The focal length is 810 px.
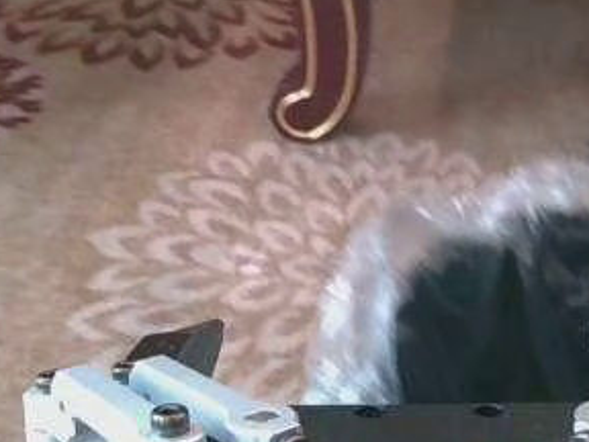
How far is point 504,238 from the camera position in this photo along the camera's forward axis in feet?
1.122

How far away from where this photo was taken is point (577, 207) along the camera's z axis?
0.349 meters

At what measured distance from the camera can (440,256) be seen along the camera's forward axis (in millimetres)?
330

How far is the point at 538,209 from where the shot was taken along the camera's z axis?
0.347 meters
